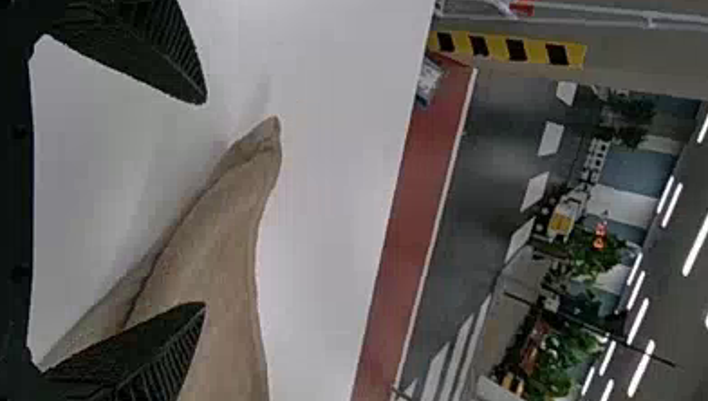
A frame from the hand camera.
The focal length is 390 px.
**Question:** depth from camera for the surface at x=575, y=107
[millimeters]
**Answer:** 7994 mm

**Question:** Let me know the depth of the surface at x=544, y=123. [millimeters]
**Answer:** 5786 mm

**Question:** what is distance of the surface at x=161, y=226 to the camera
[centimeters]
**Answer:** 31.9 cm

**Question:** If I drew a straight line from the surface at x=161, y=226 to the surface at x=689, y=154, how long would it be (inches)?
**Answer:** 534.5 in

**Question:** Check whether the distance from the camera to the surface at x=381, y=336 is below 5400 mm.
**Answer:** yes

